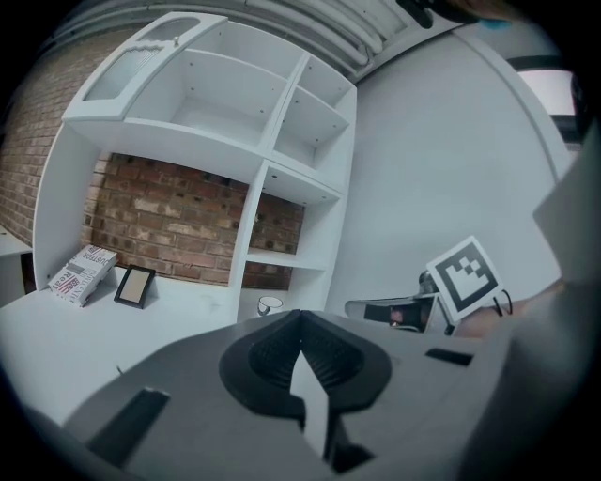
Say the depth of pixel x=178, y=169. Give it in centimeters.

Its depth is about 44.9 centimeters.

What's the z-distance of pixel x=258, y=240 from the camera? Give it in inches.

Pixel x=258, y=240 sits about 25.6 inches away.

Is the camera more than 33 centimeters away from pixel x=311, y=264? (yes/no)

yes

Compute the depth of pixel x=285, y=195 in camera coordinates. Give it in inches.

Around 21.9 inches.

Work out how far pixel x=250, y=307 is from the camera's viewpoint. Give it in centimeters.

Looks like 56.8 centimeters.

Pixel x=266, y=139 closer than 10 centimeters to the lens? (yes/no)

no

